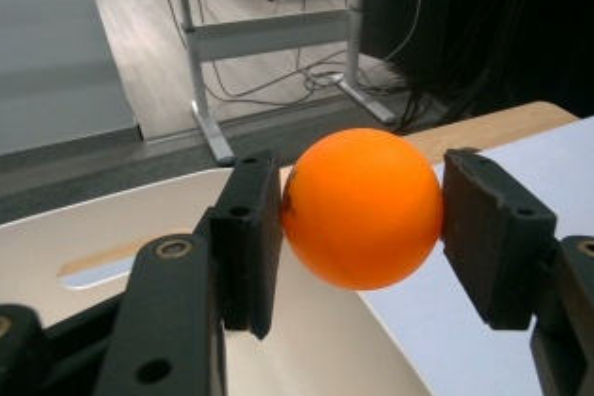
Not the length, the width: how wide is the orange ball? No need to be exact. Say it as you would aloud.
forty-four millimetres

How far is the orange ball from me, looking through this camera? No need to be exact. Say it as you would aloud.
one hundred five millimetres

